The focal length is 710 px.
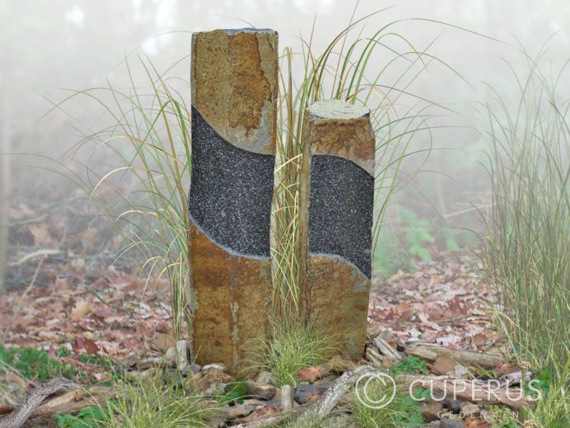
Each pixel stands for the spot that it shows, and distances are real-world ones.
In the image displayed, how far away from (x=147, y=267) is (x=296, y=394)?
2.33m

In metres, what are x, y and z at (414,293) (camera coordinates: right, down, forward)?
(0.92, 0.57, 5.02)

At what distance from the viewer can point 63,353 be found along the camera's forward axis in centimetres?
357

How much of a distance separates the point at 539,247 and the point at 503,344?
56cm

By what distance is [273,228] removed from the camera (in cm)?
329

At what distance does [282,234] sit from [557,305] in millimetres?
1212

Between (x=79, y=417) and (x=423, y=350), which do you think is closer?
(x=79, y=417)

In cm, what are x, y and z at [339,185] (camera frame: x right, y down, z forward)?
(23, -12, 301)

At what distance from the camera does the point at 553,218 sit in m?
3.21

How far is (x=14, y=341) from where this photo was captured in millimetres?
4207

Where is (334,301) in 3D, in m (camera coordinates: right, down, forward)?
(0.21, 0.38, 3.09)

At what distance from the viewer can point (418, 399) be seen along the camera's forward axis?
2668 mm

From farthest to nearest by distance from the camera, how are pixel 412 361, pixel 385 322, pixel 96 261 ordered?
pixel 96 261, pixel 385 322, pixel 412 361

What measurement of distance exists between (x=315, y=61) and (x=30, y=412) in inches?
75.0

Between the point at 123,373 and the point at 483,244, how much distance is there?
71.3 inches

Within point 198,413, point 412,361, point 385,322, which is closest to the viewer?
point 198,413

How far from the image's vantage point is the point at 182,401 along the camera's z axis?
2588 mm

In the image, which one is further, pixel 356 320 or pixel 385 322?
pixel 385 322

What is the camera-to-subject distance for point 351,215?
305 cm

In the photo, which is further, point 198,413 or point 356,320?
point 356,320

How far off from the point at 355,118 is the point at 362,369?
1041 millimetres

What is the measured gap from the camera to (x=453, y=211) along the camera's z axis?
265 inches

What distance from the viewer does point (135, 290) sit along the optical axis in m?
4.95
